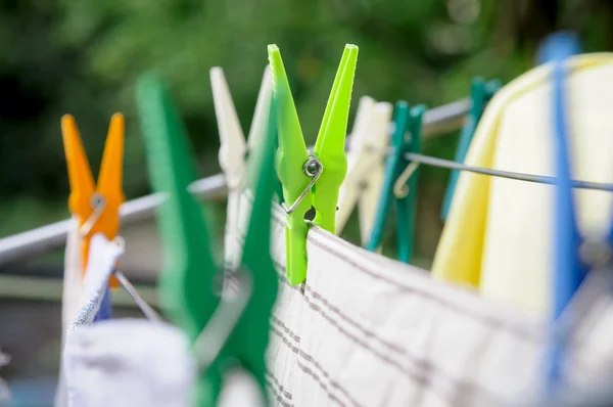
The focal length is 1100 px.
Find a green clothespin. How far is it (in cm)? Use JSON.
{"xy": [180, 223], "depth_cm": 24.4}
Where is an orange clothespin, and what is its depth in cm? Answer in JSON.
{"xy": [84, 187], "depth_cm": 41.1}
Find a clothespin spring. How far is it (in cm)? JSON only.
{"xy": [313, 174], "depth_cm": 31.6}
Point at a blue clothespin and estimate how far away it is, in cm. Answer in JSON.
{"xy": [564, 205], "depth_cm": 22.9}
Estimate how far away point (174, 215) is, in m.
0.244
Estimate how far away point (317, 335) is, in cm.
30.5
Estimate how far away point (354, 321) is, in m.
0.282
